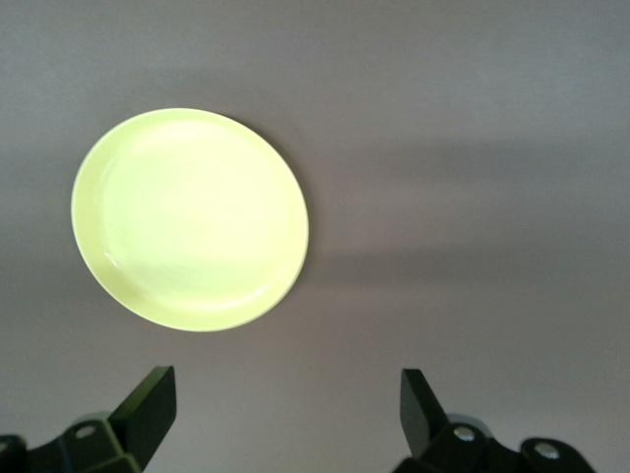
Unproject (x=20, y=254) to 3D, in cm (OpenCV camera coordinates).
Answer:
(-25.1, 1.5, 32.5)

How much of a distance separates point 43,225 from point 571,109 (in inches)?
17.33

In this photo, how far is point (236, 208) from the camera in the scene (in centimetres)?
31.4

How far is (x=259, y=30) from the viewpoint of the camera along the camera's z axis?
27.8 centimetres

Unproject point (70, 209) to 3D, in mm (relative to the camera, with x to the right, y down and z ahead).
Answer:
(-201, -22, 315)

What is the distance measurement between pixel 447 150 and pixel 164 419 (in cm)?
27.1

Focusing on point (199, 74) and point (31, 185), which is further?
point (31, 185)

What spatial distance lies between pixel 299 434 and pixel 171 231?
244 millimetres

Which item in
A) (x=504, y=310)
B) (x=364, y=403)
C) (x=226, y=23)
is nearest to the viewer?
(x=226, y=23)

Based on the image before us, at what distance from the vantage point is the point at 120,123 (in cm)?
29.5

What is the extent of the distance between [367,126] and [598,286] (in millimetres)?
262

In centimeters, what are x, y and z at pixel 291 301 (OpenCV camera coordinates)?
(-2.1, 5.9, 34.6)

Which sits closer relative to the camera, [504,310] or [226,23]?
[226,23]

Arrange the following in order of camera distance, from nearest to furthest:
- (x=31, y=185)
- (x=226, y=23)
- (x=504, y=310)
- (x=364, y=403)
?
(x=226, y=23)
(x=31, y=185)
(x=504, y=310)
(x=364, y=403)

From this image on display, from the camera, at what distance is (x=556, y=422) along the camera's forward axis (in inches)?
15.59

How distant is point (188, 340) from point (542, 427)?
1.230 ft

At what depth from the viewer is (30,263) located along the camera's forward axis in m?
0.328

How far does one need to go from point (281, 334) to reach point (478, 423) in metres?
0.230

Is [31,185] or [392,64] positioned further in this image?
[31,185]

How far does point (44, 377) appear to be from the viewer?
363mm

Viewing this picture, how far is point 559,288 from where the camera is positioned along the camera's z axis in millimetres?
349

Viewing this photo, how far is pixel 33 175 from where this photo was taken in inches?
12.02

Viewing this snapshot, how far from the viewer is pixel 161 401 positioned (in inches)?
5.38
